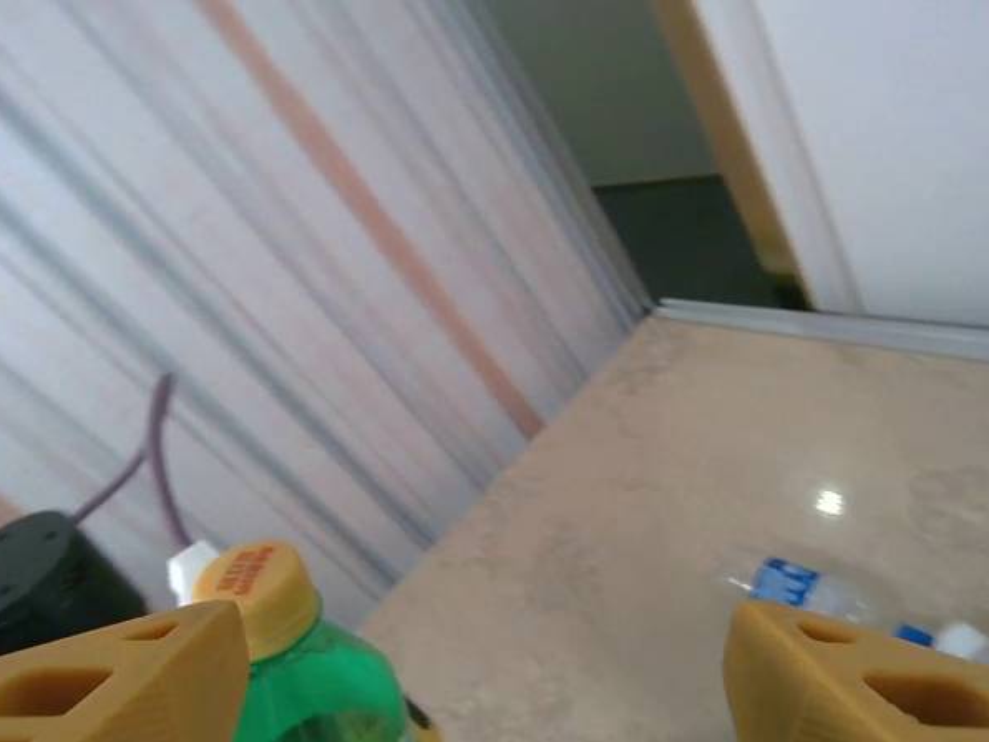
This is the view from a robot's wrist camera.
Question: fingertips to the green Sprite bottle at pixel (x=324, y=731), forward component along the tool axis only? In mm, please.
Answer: 54 mm.

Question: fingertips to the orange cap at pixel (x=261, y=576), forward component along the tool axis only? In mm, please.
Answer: 65 mm.

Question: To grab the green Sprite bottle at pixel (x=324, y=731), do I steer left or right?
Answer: Left.

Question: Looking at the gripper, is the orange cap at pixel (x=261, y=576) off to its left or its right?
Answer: Left.

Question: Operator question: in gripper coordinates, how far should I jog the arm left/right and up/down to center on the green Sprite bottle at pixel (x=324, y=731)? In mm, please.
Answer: Left by 46 mm, down by 98 mm.

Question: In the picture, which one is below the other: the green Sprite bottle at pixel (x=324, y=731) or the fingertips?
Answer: The green Sprite bottle at pixel (x=324, y=731).

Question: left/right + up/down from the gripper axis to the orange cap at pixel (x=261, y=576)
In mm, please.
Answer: Left by 61 mm, down by 50 mm.

